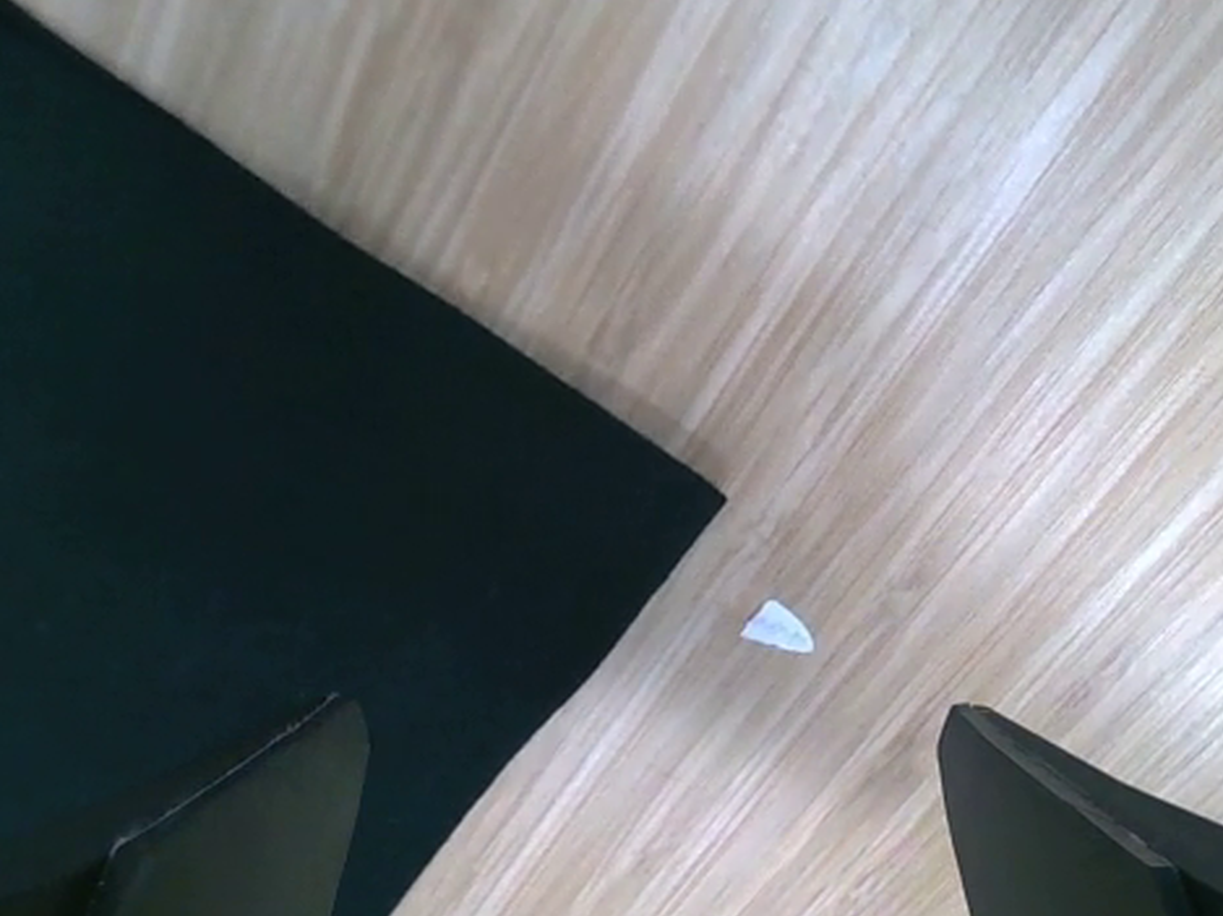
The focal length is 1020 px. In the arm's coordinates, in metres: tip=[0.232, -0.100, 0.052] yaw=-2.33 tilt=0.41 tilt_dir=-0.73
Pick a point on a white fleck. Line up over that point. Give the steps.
White fleck: at (773, 627)
Going straight down, the gripper lands at: (652, 601)
Error right in the picture ≈ 0.022 m
Error up in the picture ≈ -0.006 m
Picture right, in the arm's axes = (cos(yaw), sin(yaw)) = (cos(-2.33), sin(-2.33)) = (-0.688, -0.725)
Picture up, in the arm's axes = (-sin(yaw), cos(yaw)) = (0.725, -0.688)
Move = error right × picture right + error up × picture up = 0.022 × (-0.688, -0.725) + (-0.006) × (0.725, -0.688) = (-0.019, -0.012) m
Target = tip + move = (0.232, -0.100) + (-0.019, -0.012) = (0.213, -0.112) m
Length of the move = √((-0.019)² + (-0.012)²) = 0.022 m
Lined up before the move (within 0.02 m)? 0.022 ≥ 0.02, so no
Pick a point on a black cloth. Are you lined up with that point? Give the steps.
Black cloth: at (176, 471)
Going straight down, the gripper lands at: (652, 601)
Error right in the picture ≈ -0.081 m
Error up in the picture ≈ 0.025 m
Picture right, in the arm's axes = (cos(yaw), sin(yaw)) = (cos(-2.33), sin(-2.33)) = (-0.688, -0.725)
Picture up, in the arm's axes = (-sin(yaw), cos(yaw)) = (0.725, -0.688)
Move = error right × picture right + error up × picture up = -0.081 × (-0.688, -0.725) + 0.025 × (0.725, -0.688) = (0.074, 0.042) m
Target = tip + move = (0.232, -0.100) + (0.074, 0.042) = (0.306, -0.058) m
Length of the move = √(0.074² + 0.042²) = 0.085 m
Lined up (within 0.02 m)? 0.085 ≥ 0.02, so no
